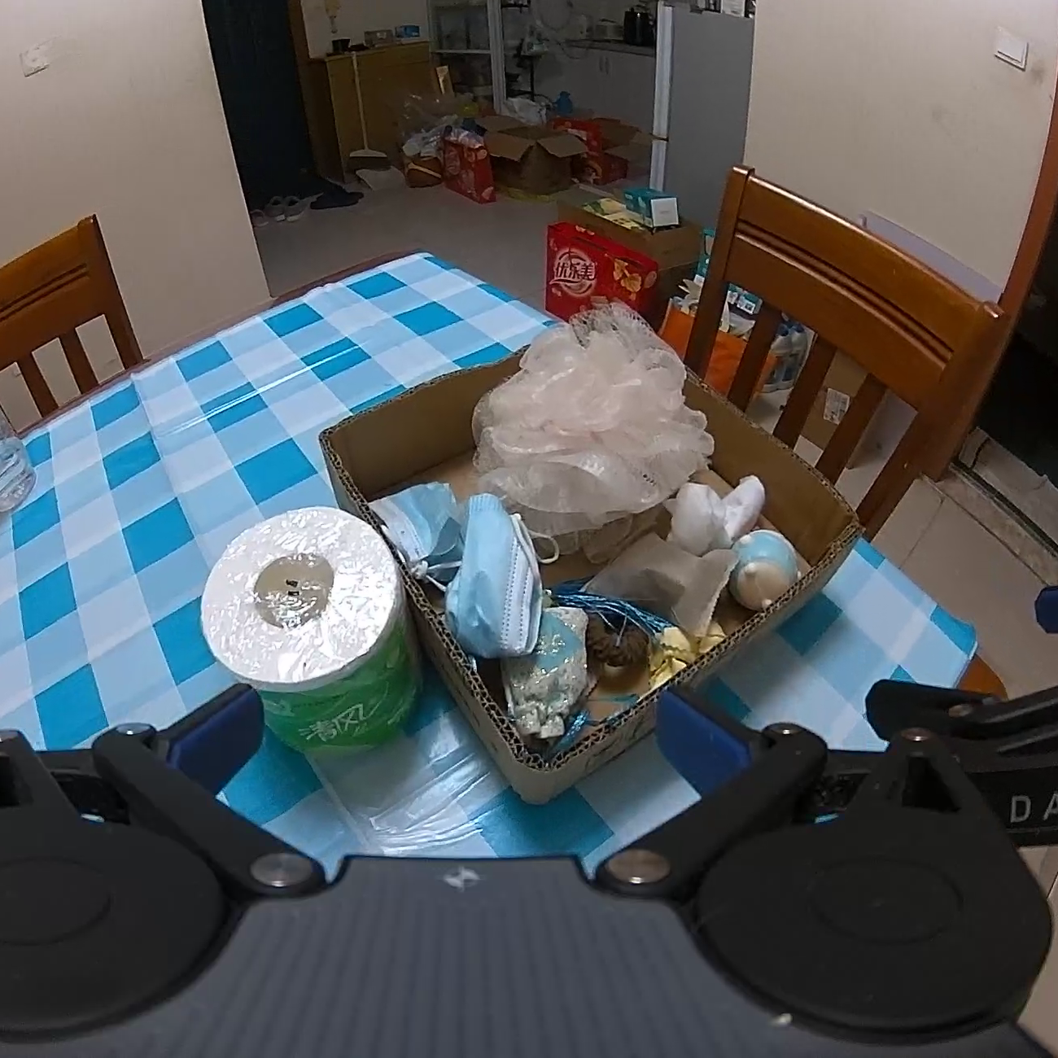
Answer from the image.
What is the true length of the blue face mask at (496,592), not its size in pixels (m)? roughly 0.078 metres
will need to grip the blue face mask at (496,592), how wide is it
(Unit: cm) roughly 4.2 centimetres
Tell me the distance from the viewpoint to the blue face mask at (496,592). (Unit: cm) roughly 30.1 centimetres
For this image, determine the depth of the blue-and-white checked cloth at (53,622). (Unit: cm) roughly 39.7 centimetres
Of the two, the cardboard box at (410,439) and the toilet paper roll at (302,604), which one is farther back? the cardboard box
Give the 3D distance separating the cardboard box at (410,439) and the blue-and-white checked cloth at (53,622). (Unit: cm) roughly 31.6 centimetres
